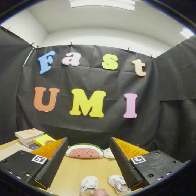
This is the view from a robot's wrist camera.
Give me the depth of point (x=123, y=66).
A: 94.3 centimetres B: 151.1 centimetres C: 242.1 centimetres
A
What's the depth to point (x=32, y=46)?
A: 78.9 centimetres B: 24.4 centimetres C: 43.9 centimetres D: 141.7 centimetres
A
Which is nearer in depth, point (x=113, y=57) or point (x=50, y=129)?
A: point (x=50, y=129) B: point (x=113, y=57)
A
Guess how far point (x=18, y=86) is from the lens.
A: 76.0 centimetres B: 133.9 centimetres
A
